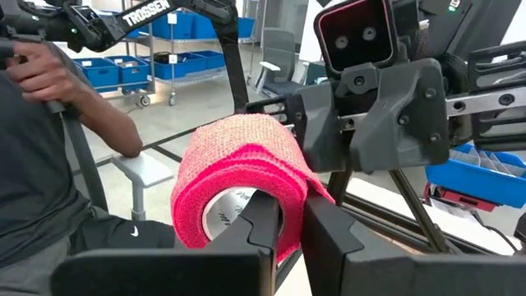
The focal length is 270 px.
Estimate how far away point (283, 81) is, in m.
3.078
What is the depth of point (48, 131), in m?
0.509
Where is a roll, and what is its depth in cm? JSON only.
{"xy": [238, 178], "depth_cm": 8.9}
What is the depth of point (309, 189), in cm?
9.7
